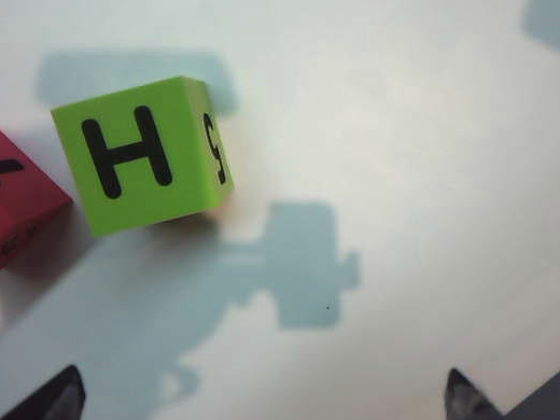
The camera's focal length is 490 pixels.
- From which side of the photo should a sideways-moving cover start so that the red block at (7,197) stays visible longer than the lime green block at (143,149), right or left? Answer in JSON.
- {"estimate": "right"}
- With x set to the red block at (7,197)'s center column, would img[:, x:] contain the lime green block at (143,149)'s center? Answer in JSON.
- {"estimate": "yes"}
